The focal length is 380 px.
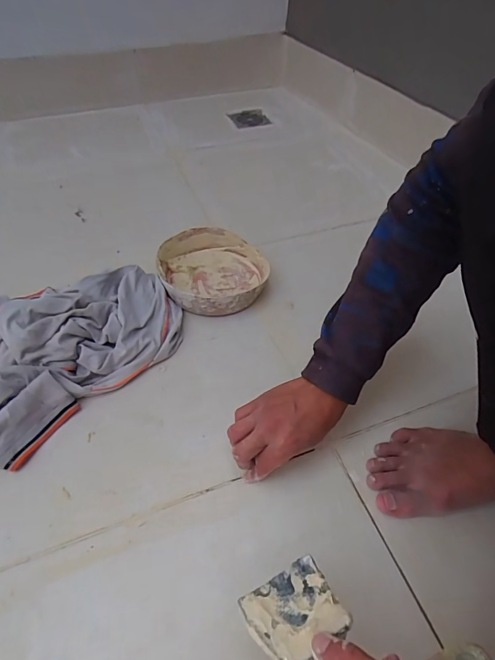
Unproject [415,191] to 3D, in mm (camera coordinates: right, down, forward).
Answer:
(160, -131, 368)

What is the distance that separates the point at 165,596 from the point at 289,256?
56.4 cm

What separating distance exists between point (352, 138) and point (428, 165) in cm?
74.9

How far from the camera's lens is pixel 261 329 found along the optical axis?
0.605 m

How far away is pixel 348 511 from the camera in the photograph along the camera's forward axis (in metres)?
0.427

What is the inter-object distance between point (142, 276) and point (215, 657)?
495mm

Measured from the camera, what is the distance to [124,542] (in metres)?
0.399

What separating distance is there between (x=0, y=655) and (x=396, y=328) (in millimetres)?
498

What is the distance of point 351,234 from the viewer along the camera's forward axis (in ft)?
2.518

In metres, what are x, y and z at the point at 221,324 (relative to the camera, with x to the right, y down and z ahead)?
(-0.042, -0.007, 0.604)

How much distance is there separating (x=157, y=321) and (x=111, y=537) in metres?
0.292

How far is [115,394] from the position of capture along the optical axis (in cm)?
51.4

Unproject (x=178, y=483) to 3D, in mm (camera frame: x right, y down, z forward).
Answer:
(-81, 183, 441)

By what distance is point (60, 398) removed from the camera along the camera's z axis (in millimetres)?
480

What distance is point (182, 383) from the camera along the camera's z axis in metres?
0.534

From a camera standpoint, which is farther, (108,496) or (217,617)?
(108,496)

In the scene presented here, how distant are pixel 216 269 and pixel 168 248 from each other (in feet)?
0.296

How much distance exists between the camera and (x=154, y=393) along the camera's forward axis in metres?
0.520

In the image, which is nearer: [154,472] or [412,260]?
[412,260]

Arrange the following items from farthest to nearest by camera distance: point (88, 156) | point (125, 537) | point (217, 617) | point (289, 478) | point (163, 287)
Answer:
point (88, 156) → point (163, 287) → point (289, 478) → point (125, 537) → point (217, 617)

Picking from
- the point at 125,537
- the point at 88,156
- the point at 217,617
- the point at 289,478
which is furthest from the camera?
the point at 88,156

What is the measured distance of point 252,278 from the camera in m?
0.670
